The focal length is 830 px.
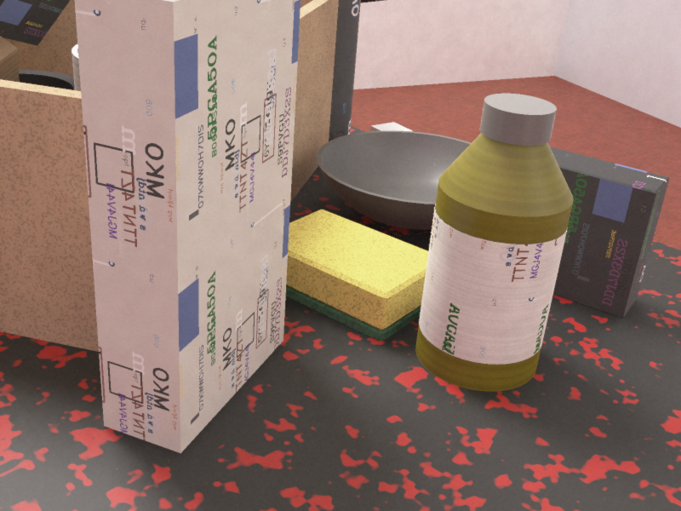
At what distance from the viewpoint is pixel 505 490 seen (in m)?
0.32

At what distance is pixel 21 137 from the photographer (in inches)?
13.54

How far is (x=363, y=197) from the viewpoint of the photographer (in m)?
0.49

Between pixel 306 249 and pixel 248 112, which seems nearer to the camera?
pixel 248 112

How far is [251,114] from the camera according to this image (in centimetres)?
31.3

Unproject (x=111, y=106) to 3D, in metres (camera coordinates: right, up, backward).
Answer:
(-0.075, 0.049, -0.272)

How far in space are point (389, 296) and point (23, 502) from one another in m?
0.18

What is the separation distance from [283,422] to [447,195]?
0.388 feet

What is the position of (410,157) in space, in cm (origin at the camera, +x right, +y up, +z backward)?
(5.0, 7.0, -59.5)

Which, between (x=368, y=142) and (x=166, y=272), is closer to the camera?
(x=166, y=272)

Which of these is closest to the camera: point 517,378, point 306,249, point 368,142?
point 517,378

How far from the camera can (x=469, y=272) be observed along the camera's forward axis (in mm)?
356

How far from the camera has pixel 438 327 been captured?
37.7cm

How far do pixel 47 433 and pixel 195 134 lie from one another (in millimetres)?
141

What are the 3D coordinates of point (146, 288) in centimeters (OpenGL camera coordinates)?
(-6.9, -1.2, -29.8)

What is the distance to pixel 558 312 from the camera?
448 millimetres

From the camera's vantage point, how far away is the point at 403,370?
0.39 metres

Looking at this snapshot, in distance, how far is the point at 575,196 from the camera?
1.435 feet

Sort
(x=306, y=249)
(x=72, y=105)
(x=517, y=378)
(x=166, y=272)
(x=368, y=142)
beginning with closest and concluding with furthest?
1. (x=166, y=272)
2. (x=72, y=105)
3. (x=517, y=378)
4. (x=306, y=249)
5. (x=368, y=142)

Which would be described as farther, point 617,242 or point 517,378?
point 617,242

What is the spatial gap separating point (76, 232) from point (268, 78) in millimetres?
111

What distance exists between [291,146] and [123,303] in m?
0.10

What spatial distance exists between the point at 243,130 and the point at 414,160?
298 mm
